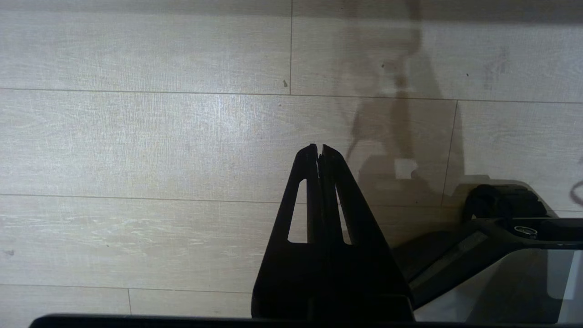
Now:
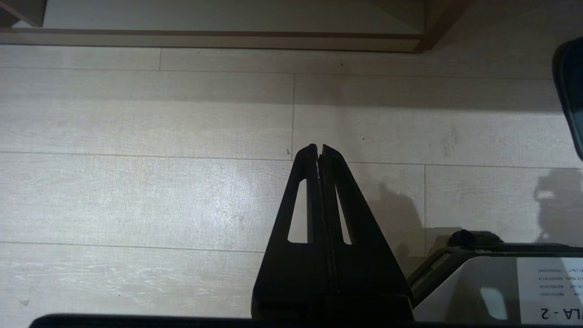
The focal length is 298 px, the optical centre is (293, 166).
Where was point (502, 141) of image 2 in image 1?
[564, 68]
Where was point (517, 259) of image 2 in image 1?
[575, 252]
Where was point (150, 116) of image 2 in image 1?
[101, 36]
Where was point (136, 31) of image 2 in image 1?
out of view
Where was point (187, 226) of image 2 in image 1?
[170, 175]
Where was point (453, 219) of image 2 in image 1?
[481, 166]
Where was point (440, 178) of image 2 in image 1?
[473, 117]
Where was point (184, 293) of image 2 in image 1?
[176, 243]
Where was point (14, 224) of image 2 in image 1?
out of view
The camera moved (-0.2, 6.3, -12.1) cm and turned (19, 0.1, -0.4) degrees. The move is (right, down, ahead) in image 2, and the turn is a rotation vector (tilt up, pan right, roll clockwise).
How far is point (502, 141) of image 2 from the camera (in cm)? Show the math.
Same point in image 1: (564, 68)
Lens distortion: small
With the camera's turn undone = (564, 68) rotated by (-19, -0.1, 0.4) degrees = (550, 172)
Parallax in x = 550 − 502 = 48 px
Pixels from centre = 550 − 293 = 257 px
Depth = (focal length × move right − pixels from centre × move ahead) / parallax = (298 × (-0.2) − 257 × (-12.1)) / 48 = (-59.6 − (-3109.7)) / 48 = 3050.1 / 48 = 63.5 cm
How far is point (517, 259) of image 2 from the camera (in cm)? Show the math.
Same point in image 1: (575, 252)
Lens distortion: small
With the camera's turn undone = (575, 252) rotated by (-19, -0.1, 0.4) degrees = (622, 378)
Parallax in y = 378 − 259 = 119 px
Pixels from centre = 378 − 166 = 212 px
Depth = (focal length × move down − pixels from centre × move ahead) / parallax = (298 × 6.3 − 212 × (-12.1)) / 119 = (1877.4 − (-2565.2)) / 119 = 4442.6 / 119 = 37.3 cm
